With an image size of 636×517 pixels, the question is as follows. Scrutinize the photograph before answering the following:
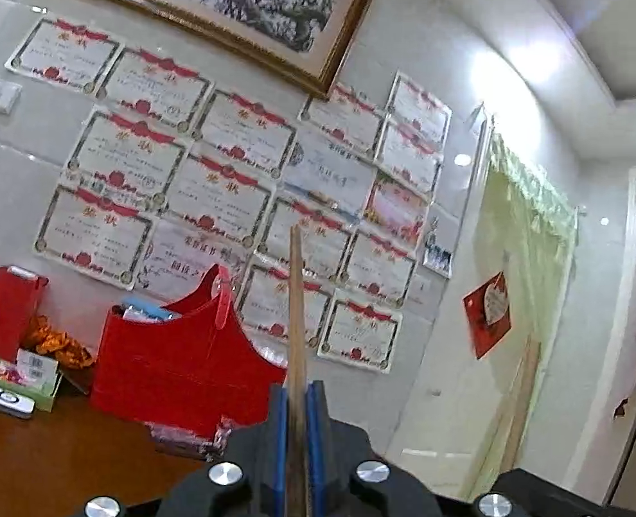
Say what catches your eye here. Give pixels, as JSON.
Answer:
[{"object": "upright wooden chopstick", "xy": [295, 316]}]

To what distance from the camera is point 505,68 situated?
5.391ft

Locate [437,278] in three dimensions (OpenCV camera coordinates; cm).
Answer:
(42.9, 6.6, 137.1)

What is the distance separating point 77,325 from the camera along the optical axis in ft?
2.687

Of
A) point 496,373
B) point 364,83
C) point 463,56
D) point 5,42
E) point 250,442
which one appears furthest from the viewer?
point 496,373

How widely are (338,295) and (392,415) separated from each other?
49.4cm

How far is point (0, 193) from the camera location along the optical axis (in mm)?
721

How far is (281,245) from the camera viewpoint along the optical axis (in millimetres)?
1080

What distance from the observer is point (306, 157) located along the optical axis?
3.653 feet

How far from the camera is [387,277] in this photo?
1.258m

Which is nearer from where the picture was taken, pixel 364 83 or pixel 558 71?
pixel 364 83

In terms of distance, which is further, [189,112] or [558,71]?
[558,71]

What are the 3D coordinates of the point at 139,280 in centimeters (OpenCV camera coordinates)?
(-43.5, 4.9, 89.9)

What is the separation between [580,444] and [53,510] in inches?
84.60

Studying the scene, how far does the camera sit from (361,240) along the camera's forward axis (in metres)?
1.206

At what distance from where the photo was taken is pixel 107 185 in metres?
0.857

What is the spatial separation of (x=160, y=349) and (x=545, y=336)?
1.870 metres

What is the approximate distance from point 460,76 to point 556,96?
0.743 m
